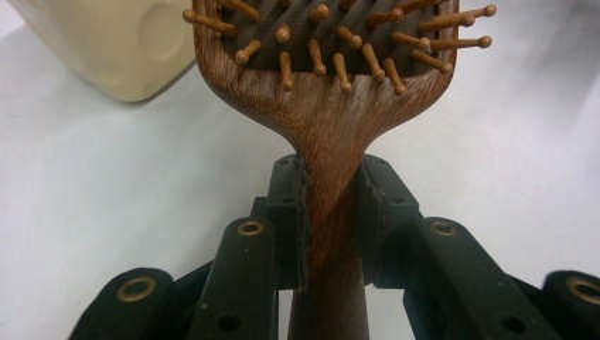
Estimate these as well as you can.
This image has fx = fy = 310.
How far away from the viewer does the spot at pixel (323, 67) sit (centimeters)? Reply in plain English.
The spot at pixel (323, 67) lies at roughly 8.3 cm from the camera.
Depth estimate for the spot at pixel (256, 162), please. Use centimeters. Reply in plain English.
The spot at pixel (256, 162) lies at roughly 19.2 cm from the camera.
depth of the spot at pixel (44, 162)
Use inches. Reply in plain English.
Looking through the camera, the spot at pixel (44, 162) is about 7.4 in away.
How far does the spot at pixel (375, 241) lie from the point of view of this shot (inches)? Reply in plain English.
Relative to the camera, the spot at pixel (375, 241) sits at a depth of 2.9 in.
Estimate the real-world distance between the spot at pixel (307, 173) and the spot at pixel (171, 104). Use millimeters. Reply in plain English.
The distance separating the spot at pixel (307, 173) and the spot at pixel (171, 104) is roughly 156 mm.
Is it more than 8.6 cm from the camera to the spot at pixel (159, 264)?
Yep.
